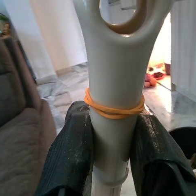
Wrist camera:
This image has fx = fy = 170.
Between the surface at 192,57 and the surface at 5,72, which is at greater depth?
The surface at 192,57.

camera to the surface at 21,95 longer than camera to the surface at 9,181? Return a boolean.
True

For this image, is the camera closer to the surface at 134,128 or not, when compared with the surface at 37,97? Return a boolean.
True

